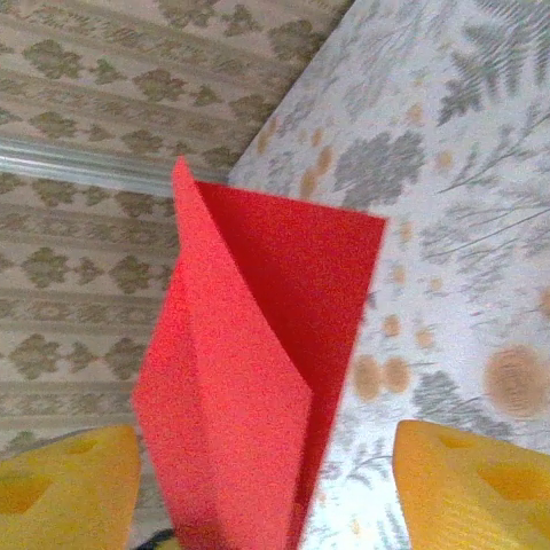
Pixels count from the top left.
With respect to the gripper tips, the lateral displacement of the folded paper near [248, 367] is 0.005 m to the left.
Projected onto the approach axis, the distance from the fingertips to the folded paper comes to 0.054 m.
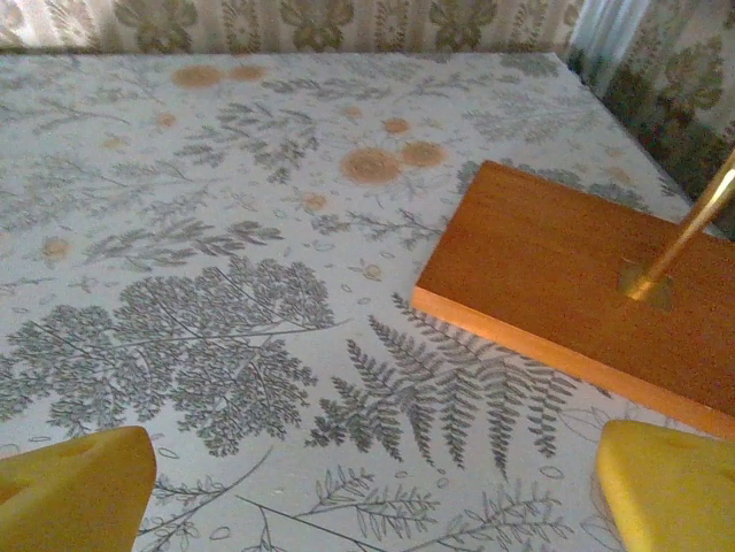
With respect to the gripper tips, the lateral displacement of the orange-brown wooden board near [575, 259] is 0.113 m to the right.
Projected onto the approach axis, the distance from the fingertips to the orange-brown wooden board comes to 0.156 m.
